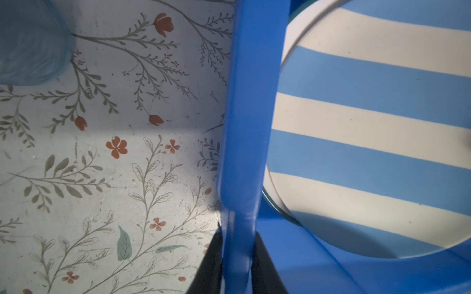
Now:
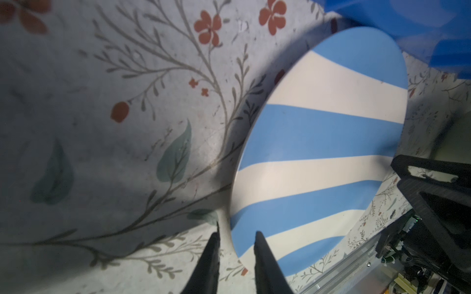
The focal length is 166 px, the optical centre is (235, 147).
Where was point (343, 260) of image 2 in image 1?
out of view
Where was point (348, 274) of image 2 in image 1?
out of view
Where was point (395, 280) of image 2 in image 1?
out of view
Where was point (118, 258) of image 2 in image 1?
out of view
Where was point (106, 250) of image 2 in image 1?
out of view
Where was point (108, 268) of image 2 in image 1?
out of view
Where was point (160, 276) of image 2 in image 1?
out of view
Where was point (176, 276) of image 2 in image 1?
out of view
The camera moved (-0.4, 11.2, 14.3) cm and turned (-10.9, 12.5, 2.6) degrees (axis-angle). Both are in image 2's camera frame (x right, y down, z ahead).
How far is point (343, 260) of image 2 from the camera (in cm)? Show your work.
Same point in image 1: out of view, so can't triangulate
Depth by eye: about 26.2 cm
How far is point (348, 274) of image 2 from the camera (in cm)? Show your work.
Same point in image 1: out of view, so can't triangulate
Depth by eye: about 29.5 cm
